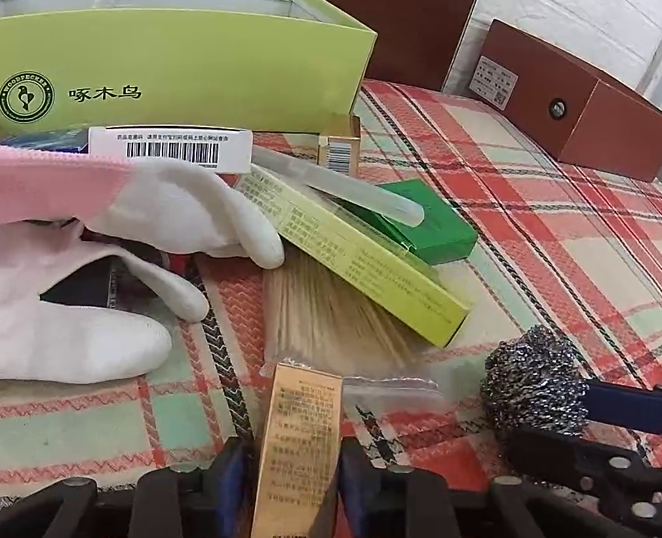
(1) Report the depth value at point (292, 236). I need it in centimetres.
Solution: 21.3 cm from the camera.
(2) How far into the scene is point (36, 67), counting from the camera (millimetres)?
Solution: About 234 mm from the camera.
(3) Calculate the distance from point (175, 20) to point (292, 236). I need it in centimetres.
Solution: That's roughly 16.2 cm.
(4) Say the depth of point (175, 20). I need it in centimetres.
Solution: Somewhere near 25.6 cm.
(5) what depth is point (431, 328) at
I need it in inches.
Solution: I'd estimate 8.1 in.
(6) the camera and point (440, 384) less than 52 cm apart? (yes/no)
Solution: Yes
